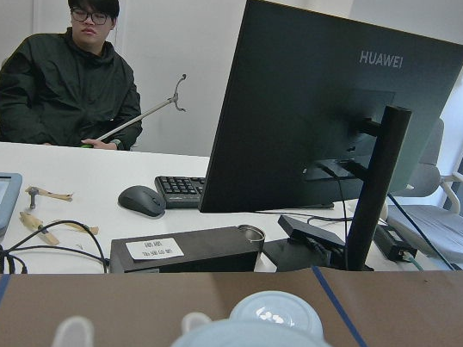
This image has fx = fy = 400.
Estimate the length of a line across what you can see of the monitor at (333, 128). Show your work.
Physical size ~ 31.0 cm
Edges: (316, 203), (358, 21)
Apparent size = sqrt((358 - 316)**2 + (203 - 21)**2) = 187 px
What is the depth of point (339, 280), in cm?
55.4
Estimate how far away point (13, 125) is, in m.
1.455
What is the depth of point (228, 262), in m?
0.639
